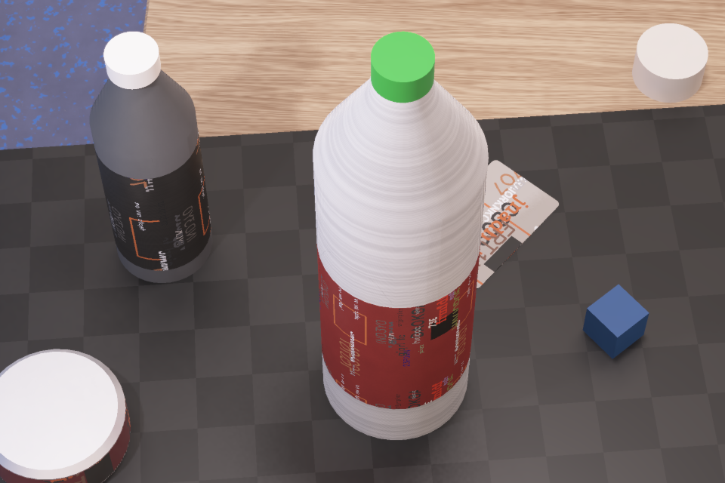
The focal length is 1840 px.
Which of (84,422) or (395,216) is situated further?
(84,422)

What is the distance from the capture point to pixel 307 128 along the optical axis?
121.9cm

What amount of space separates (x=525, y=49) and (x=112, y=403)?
388 millimetres

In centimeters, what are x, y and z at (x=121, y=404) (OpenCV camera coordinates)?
(-14.0, 9.5, 107.1)

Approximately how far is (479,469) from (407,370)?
0.325 feet

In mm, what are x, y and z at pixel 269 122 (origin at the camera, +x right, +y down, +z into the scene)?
(-61, -79, 1222)

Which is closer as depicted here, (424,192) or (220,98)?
(424,192)

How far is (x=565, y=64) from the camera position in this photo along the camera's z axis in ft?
4.09

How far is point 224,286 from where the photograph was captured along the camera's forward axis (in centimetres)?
115.2

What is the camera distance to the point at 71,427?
1061 millimetres

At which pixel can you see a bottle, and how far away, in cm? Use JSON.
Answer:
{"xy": [150, 164], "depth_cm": 104.5}

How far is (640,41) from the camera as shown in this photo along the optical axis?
1.22 m

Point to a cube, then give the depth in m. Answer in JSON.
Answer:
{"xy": [615, 321], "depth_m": 1.107}

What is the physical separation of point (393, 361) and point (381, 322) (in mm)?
41

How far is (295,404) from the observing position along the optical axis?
3.633 ft

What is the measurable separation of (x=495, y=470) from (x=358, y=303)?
6.77 inches

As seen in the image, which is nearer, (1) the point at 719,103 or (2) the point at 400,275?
(2) the point at 400,275

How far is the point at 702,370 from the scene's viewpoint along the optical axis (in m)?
1.12

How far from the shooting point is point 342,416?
109.9 cm
